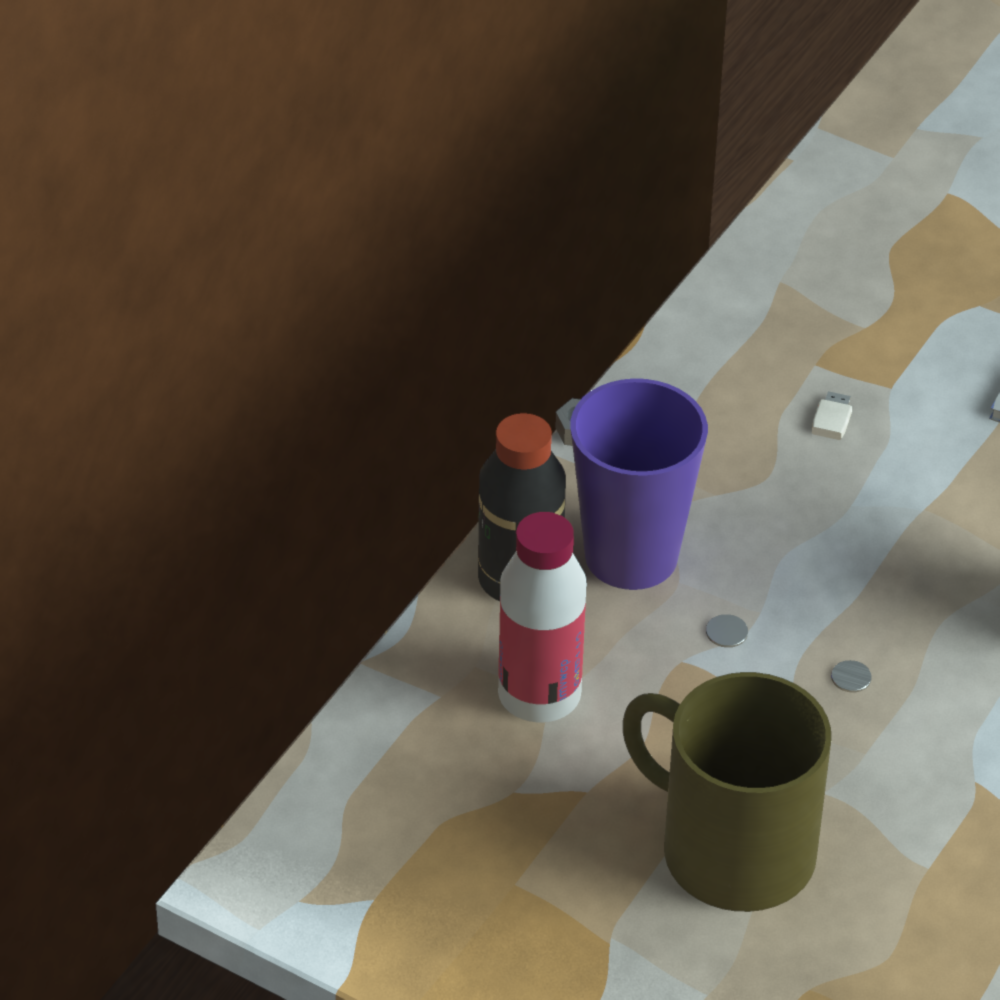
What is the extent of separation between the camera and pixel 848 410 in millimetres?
2161

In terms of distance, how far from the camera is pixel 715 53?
9.920 ft

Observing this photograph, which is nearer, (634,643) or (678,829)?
(678,829)

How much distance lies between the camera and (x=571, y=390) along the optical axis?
303.4 cm

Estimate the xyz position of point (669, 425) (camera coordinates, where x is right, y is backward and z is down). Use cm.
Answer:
(9.5, -204.8, -4.2)

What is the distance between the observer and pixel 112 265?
2.25 m

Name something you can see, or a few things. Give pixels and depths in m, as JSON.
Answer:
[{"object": "plug", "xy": [832, 416], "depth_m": 2.158}, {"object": "cup", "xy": [636, 477], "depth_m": 1.988}]

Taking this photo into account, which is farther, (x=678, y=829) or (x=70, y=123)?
(x=70, y=123)

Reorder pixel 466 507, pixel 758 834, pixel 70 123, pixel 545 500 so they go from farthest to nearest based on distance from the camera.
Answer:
pixel 466 507
pixel 70 123
pixel 545 500
pixel 758 834

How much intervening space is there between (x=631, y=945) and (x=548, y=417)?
45.49 inches

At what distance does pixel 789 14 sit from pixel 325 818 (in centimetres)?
169.0

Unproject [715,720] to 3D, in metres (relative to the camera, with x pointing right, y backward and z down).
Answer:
(0.112, -1.916, 0.115)

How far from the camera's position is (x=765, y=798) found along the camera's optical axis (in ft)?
6.05

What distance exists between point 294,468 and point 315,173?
9.89 inches

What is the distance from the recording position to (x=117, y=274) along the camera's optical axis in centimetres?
225.8

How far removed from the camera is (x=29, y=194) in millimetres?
2125

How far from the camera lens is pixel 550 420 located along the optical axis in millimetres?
3018

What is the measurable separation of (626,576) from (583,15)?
798 mm
